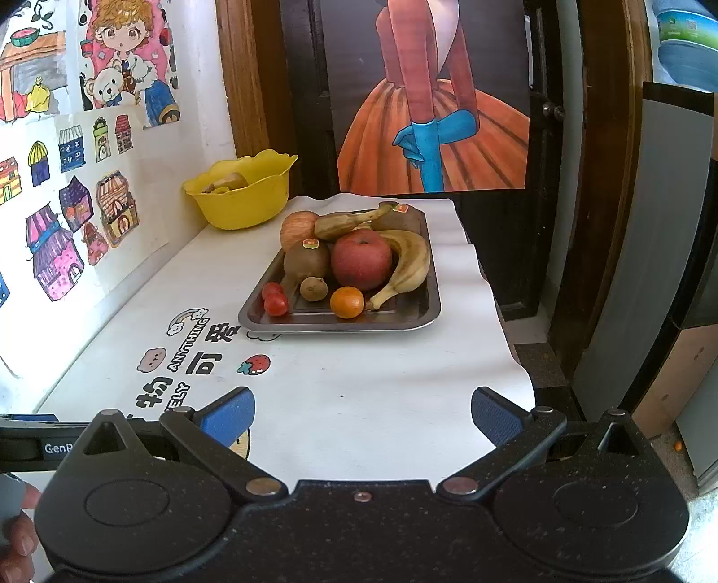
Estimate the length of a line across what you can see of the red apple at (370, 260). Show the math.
Physical size ~ 6.7 cm
Endpoints: (331, 260), (392, 260)
Size in the image = 392 - 331 = 61 px
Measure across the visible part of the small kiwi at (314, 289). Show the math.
Physical size ~ 3.0 cm
Endpoints: (299, 289), (327, 289)
Size in the image = 327 - 299 = 28 px
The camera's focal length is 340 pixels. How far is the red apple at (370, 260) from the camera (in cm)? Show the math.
Distance = focal length * physical size / size in the image = 340 * 6.7 / 61 = 37.3 cm
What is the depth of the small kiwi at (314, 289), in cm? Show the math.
Distance = focal length * physical size / size in the image = 340 * 3.0 / 28 = 36.4 cm
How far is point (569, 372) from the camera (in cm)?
96.3
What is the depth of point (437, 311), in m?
0.310
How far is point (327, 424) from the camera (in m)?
0.235
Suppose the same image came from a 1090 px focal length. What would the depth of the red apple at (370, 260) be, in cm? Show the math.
Distance = focal length * physical size / size in the image = 1090 * 6.7 / 61 = 119.7 cm
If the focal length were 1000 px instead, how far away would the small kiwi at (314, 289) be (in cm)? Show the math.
Distance = focal length * physical size / size in the image = 1000 * 3.0 / 28 = 107.1 cm
